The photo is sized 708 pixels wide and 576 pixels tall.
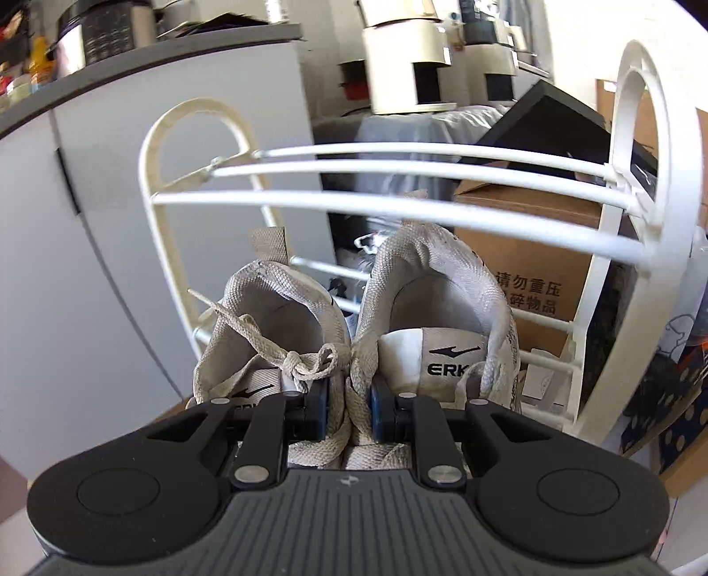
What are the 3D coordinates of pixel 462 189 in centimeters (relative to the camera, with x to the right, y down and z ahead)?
(18.4, -18.6, 50.6)

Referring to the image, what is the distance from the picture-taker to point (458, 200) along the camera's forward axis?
0.513 m

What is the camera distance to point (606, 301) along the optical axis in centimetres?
58.1

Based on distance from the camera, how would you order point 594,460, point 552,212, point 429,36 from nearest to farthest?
point 594,460
point 552,212
point 429,36

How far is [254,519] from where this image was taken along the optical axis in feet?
0.145

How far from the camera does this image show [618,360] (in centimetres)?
10.7

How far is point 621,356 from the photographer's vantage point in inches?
4.13

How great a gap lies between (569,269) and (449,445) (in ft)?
1.721

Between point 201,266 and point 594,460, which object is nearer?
point 594,460

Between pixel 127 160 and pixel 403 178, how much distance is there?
1.869 feet

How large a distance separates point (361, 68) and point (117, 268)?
0.877 meters

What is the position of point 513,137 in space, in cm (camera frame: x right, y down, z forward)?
(28.7, -29.0, 47.9)

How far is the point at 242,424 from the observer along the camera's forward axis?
8.2 cm

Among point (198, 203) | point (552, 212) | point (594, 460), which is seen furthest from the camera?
point (552, 212)

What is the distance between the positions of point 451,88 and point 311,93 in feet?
1.378

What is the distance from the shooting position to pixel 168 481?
0.049 meters

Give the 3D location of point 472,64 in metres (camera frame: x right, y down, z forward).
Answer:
(0.421, -0.825, 0.867)

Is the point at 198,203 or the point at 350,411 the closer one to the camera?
the point at 350,411

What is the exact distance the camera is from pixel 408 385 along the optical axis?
12.7cm

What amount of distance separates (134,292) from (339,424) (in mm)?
546

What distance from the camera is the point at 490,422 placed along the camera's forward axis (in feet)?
0.246

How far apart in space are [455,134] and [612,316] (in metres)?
0.542

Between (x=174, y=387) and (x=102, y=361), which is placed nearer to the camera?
(x=102, y=361)
